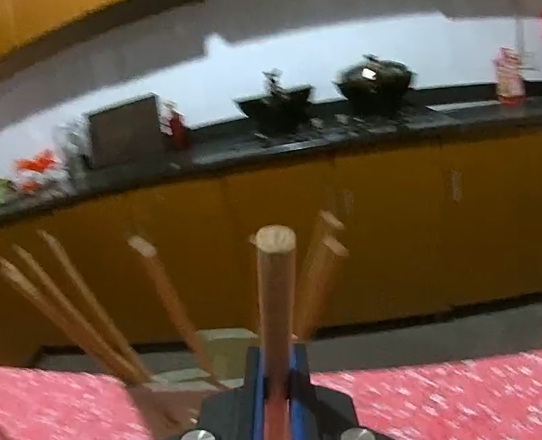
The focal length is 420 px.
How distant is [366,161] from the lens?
135.7 cm

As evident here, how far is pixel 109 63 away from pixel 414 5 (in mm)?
1488

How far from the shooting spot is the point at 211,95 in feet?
6.270

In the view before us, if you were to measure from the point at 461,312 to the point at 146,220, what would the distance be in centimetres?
127.3

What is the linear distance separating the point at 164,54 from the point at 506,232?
5.519ft

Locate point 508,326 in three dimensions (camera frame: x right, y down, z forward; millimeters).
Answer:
(890, 384, 1363)

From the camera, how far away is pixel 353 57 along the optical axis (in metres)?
1.773

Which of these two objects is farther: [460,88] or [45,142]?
[45,142]

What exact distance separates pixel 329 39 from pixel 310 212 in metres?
0.868

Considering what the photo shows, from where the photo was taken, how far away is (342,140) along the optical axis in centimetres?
134.5

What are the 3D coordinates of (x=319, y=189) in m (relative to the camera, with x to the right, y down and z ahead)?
(0.162, -0.104, 1.405)

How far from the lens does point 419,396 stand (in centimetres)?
39.6

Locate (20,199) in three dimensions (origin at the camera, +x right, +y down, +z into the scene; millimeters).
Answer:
(-1208, -122, 1784)

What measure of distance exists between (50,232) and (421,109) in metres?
1.634

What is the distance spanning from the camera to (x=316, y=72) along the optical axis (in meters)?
1.819

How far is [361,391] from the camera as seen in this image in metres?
0.423

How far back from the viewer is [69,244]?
1.596 meters

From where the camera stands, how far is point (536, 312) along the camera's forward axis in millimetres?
1392

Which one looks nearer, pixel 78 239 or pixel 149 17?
pixel 78 239

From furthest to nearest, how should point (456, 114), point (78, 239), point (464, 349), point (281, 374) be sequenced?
point (78, 239) → point (456, 114) → point (464, 349) → point (281, 374)

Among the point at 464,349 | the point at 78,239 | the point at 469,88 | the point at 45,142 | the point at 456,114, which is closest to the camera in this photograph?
the point at 464,349

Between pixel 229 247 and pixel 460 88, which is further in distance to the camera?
pixel 460 88

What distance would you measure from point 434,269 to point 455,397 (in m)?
1.132
